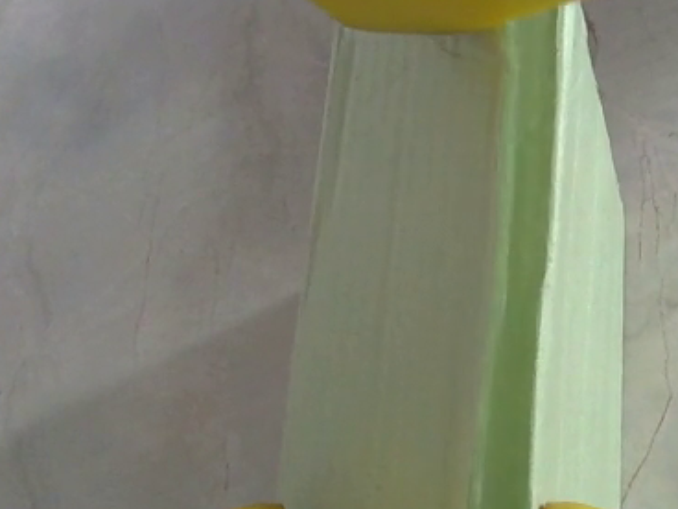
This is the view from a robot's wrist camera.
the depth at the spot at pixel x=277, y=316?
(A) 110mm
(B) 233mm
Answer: B
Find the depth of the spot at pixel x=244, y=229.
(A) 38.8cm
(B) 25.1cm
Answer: B
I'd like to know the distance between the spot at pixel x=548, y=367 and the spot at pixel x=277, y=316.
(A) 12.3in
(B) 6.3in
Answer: B
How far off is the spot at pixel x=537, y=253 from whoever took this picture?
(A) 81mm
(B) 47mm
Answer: A
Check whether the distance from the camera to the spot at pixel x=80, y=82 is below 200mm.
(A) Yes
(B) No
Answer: B
